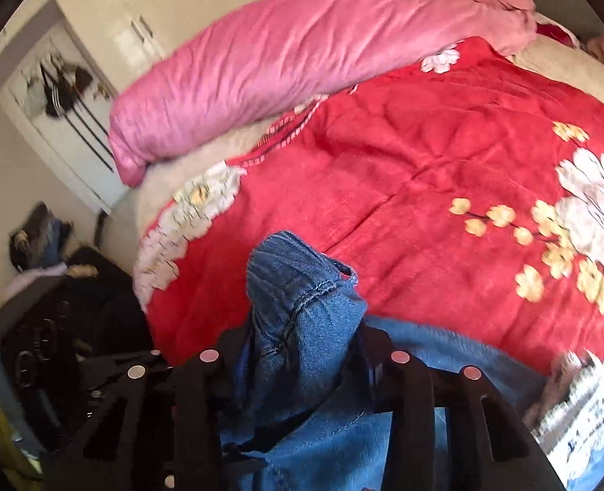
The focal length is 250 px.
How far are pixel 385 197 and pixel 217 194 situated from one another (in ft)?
0.604

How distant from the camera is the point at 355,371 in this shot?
8.7cm

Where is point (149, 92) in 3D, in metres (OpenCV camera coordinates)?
(-0.243, -0.244, 0.287)

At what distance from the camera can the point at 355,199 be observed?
0.653 ft

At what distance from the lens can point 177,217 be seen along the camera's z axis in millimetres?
277

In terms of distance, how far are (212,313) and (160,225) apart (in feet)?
0.543

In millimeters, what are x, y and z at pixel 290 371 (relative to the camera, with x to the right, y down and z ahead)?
(-4, 48, 86)

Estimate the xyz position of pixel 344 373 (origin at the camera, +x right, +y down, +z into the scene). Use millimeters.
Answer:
(16, 50, 87)

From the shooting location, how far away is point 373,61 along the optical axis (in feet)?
1.000

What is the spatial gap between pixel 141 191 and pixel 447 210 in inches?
20.26

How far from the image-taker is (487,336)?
0.336 feet

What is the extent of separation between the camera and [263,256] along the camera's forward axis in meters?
0.110

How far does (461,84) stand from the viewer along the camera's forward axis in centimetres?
22.7

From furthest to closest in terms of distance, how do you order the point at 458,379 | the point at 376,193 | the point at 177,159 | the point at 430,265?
the point at 177,159, the point at 376,193, the point at 430,265, the point at 458,379

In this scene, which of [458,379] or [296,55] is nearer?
[458,379]

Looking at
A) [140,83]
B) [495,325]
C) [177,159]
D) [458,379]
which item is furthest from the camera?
[177,159]

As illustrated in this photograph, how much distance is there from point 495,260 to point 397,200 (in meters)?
0.087

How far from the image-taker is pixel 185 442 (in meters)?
0.041

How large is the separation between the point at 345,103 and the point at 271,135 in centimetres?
11.0

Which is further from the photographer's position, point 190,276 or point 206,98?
point 206,98

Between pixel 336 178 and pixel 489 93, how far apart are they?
9.19 inches

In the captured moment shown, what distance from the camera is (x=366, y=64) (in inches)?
12.16

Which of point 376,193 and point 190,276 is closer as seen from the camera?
point 376,193
